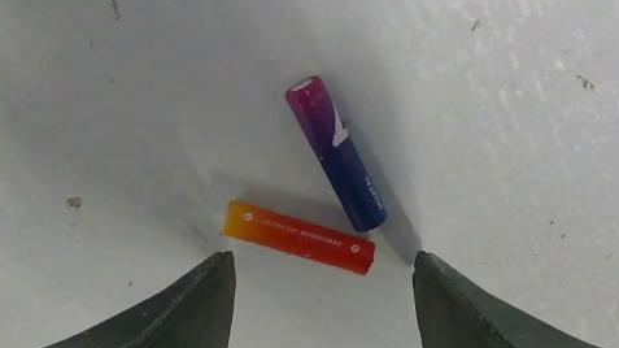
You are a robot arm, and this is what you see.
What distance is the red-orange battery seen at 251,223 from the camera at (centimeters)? Roughly 14.4 centimeters from the viewpoint.
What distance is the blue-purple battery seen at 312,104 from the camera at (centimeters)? Roughly 12.7 centimeters from the viewpoint.
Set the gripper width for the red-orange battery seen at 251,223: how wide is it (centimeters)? That'd be about 1.0 centimeters.
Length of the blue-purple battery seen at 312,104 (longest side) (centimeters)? Looks like 4.5 centimeters.
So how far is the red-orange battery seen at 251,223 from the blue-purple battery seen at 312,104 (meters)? Approximately 0.039 meters.
